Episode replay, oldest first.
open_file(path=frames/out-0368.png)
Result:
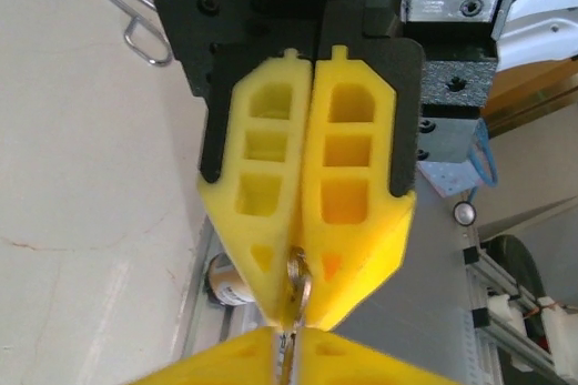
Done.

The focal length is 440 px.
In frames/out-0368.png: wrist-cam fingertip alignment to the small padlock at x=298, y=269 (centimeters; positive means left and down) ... (-0.3, -1.3)
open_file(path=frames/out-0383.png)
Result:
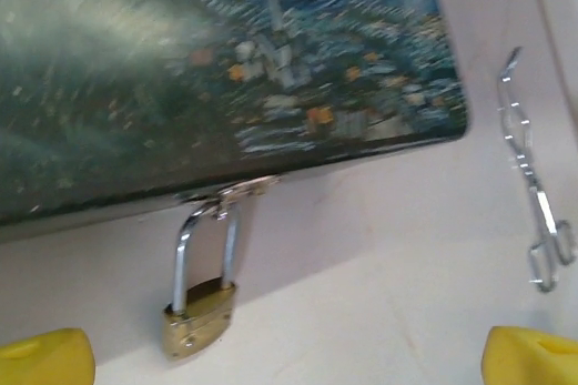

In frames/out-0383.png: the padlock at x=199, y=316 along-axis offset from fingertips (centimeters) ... 5.4
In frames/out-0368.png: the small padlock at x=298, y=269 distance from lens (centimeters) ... 9.7
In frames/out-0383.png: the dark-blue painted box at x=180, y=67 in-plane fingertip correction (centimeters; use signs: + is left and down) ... (+2.5, -5.3)
